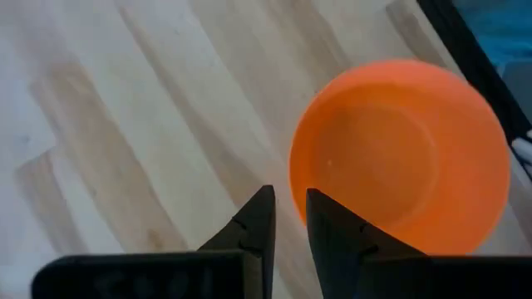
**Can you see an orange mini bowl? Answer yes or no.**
Yes

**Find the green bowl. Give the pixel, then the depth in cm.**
No green bowl in view

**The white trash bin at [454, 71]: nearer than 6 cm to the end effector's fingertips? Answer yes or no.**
Not in view

